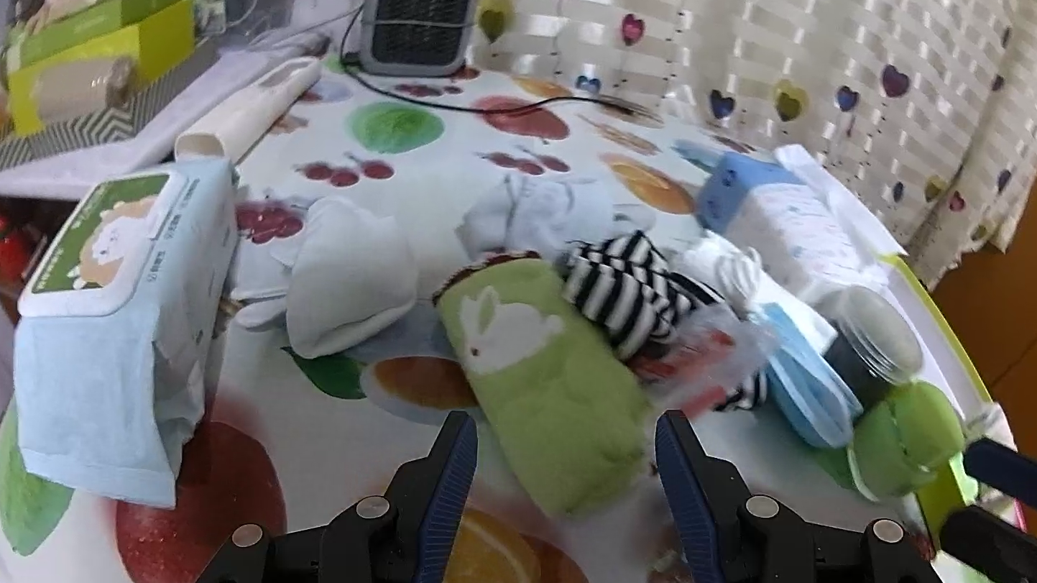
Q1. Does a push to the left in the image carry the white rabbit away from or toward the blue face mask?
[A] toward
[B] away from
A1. B

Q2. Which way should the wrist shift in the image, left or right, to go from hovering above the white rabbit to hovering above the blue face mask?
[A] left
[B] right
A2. B

